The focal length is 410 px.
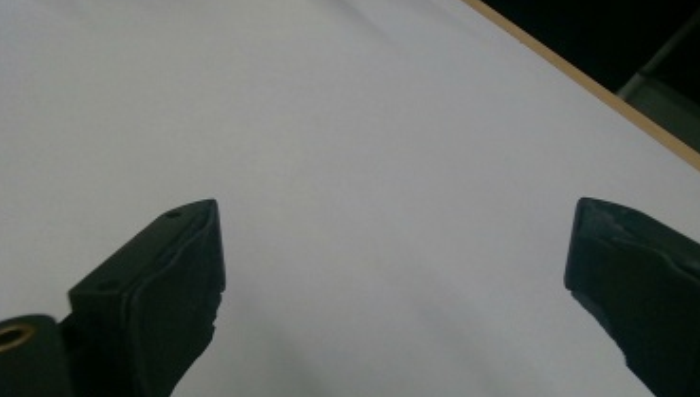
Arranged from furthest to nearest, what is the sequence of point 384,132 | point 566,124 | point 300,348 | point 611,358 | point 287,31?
point 566,124
point 287,31
point 384,132
point 611,358
point 300,348

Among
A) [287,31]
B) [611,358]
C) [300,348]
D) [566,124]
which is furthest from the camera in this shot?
[566,124]

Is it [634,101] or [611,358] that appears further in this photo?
[634,101]

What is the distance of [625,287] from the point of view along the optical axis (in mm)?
77

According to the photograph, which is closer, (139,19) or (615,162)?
(139,19)

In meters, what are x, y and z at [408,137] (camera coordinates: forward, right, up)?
(0.243, 0.035, 0.036)

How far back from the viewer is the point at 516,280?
195 mm

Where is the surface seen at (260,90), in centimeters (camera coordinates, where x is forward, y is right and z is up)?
(23.1, -5.0, 6.1)

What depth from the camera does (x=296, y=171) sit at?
0.198 meters

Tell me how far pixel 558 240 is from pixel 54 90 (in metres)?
0.260

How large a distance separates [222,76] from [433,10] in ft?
0.809

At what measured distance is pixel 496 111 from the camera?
29.6cm

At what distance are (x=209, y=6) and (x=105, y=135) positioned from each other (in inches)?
5.42

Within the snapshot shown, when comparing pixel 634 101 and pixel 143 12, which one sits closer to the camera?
pixel 143 12

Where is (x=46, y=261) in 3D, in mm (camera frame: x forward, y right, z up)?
(138, -100, -21)

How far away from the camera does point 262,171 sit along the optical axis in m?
0.192

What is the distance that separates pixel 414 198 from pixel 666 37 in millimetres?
1508

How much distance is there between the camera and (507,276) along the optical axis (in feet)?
0.638

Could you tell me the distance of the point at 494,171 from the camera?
246 millimetres

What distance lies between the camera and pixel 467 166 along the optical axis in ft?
0.794

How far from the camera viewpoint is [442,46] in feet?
1.119

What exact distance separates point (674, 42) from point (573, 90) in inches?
49.08

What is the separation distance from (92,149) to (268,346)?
11.1 cm
